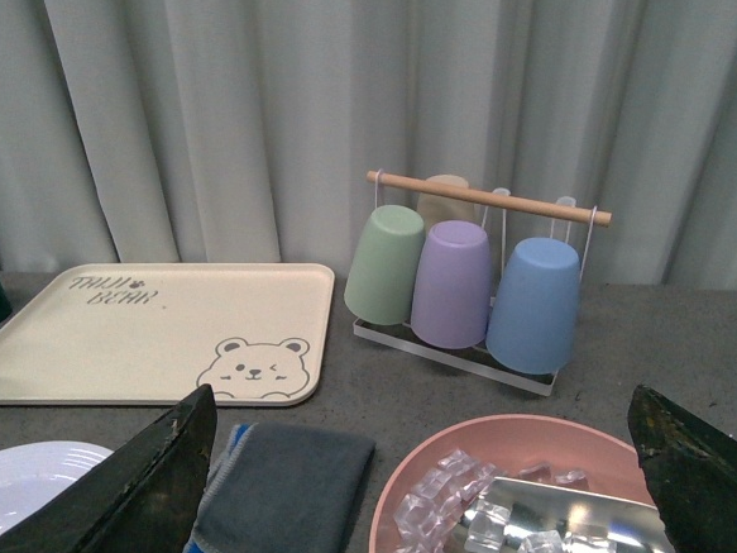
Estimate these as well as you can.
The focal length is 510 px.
(1) What distance separates the spot at x=248, y=113 from the camera? [cm] No need to be exact. Use a full sentence.
Solution: The spot at x=248, y=113 appears at a camera distance of 60 centimetres.
(2) The pink ice bowl near x=523, y=506 — depth? [cm] No need to be exact. Use a full sentence. Not visible? Then just say "NOT_FOUND".
Solution: The depth of the pink ice bowl near x=523, y=506 is 31 centimetres.
